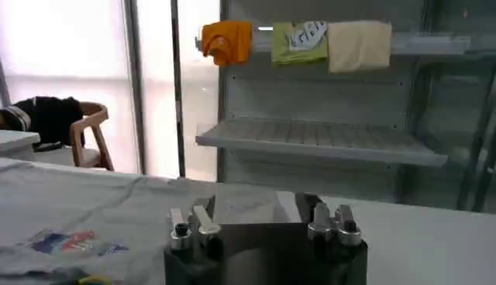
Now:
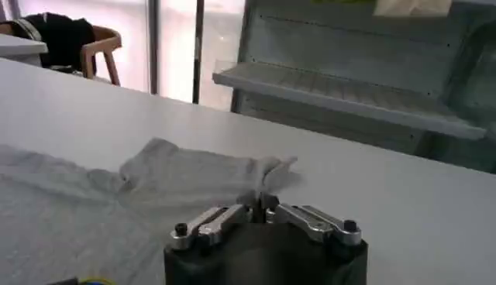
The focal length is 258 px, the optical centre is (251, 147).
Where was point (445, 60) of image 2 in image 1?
[401, 95]
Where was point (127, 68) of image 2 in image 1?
[115, 135]
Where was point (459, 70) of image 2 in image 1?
[415, 103]
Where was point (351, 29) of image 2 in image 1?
[315, 79]
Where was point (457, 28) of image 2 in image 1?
[404, 69]
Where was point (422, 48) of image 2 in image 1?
[380, 88]
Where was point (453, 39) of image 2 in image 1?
[403, 78]
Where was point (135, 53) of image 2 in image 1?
[122, 121]
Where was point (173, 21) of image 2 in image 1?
[156, 89]
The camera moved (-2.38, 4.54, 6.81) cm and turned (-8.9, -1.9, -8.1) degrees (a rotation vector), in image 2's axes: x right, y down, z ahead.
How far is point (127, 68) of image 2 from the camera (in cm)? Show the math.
Match in image 1: (115, 135)
Lens distortion: small
Corrected for the turn = (115, 135) rotated by (8.9, 1.9, 8.1) degrees = (128, 76)
Parallax in y = 76 − 68 = 8 px, too small to triangulate
Depth ≈ 181.4 cm
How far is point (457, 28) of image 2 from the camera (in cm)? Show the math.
Match in image 1: (404, 69)
Lens distortion: small
Corrected for the turn = (404, 69) rotated by (8.9, 1.9, 8.1) degrees = (438, 46)
Parallax in x = 438 − 457 = -19 px
Pixels from centre = 438 − 251 = 187 px
Depth = (focal length × move right − pixels from centre × move ahead) / parallax = (258 × (-2.38) − 187 × 6.81) / (-19) = (-614.04 − 1273.47) / (-19) = -1887.51 / (-19) = 99.3 cm
